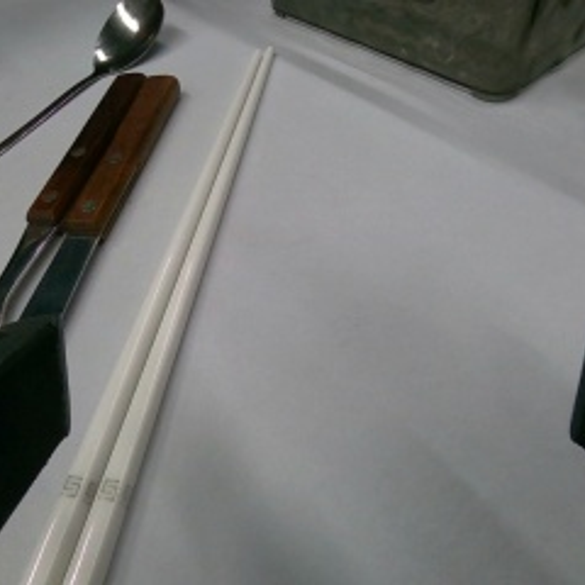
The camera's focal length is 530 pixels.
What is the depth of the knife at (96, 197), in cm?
19.5
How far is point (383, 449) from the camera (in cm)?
12.7
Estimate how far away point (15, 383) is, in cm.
7.1
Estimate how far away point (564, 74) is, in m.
0.21
